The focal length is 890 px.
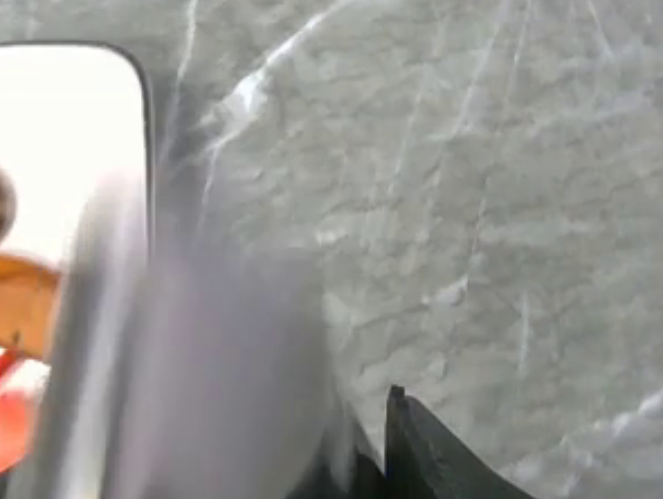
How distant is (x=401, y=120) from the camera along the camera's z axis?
0.33m

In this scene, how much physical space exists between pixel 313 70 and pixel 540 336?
12.6 cm

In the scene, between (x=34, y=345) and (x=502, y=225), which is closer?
(x=34, y=345)

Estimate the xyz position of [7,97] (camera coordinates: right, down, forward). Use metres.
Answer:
(-0.115, -0.054, 0.313)

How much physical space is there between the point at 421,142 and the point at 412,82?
0.075ft

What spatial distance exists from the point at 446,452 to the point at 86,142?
0.23m

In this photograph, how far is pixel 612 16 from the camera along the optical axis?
326mm

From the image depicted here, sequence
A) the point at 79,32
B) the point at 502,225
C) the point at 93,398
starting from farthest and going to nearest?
the point at 79,32 → the point at 502,225 → the point at 93,398

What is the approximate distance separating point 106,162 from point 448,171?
120 millimetres

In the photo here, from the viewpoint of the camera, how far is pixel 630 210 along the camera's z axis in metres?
0.31

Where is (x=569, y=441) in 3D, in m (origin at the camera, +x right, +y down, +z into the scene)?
(0.082, 0.066, 0.303)

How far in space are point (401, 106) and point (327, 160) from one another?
33mm

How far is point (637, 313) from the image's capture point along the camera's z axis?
1.011 ft

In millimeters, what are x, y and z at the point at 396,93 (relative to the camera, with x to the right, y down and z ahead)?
(23, -56, 327)

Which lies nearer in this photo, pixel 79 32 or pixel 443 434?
pixel 443 434

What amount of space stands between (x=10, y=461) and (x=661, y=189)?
0.24 metres

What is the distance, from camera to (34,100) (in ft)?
1.02

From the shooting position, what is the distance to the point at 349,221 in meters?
0.32

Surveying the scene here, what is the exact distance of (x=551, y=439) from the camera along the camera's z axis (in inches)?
11.94

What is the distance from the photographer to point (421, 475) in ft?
0.34

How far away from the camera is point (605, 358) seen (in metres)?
0.31

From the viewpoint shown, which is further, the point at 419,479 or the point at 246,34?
the point at 246,34

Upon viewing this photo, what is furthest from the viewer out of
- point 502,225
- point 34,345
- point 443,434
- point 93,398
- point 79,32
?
point 79,32
